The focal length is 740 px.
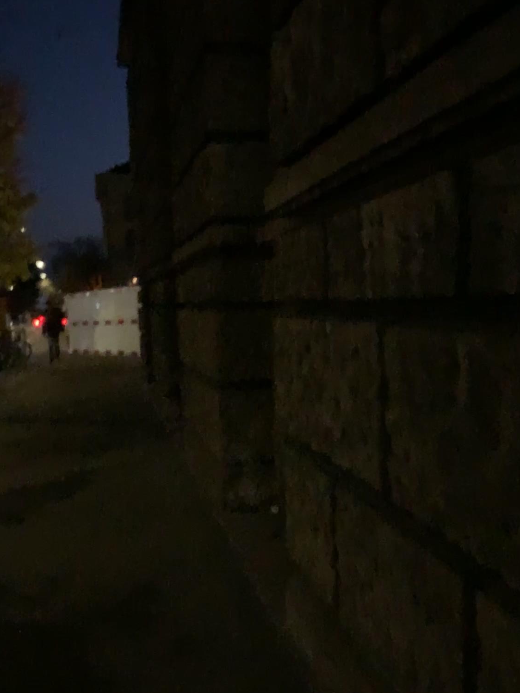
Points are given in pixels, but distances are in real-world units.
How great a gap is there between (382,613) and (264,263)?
2684 mm

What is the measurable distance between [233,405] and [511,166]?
3.64 metres

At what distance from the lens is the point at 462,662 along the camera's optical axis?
1.51m

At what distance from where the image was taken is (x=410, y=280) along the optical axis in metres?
1.71

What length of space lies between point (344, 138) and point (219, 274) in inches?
110

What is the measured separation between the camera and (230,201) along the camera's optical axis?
4.54 meters

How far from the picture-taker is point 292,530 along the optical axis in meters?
2.83

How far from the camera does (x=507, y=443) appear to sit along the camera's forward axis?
1304 millimetres

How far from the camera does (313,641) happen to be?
264 cm

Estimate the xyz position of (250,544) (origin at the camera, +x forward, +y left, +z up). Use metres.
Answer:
(3.99, 0.05, -1.07)

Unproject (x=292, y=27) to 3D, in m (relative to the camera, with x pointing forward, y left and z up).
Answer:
(2.56, -0.11, 1.08)

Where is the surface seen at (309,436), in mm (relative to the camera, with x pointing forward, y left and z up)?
(2609, -176, -318)

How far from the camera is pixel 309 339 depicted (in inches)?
102

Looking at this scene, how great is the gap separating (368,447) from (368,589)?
0.40 m

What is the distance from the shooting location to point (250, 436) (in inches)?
188

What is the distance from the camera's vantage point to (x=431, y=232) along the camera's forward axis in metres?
1.59
